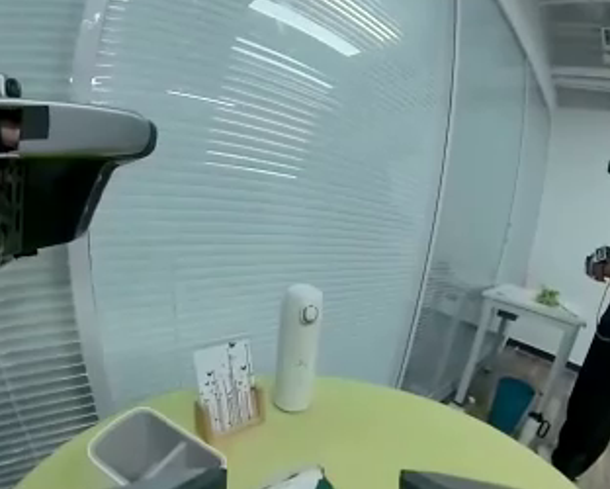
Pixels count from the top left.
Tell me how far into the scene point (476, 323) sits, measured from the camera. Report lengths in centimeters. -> roughly 176.7 cm
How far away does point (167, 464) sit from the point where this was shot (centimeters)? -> roughly 22.4 cm
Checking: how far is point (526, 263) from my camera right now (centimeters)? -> roughly 249.3 cm
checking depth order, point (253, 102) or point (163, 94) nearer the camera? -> point (163, 94)
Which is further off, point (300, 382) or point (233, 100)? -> point (233, 100)
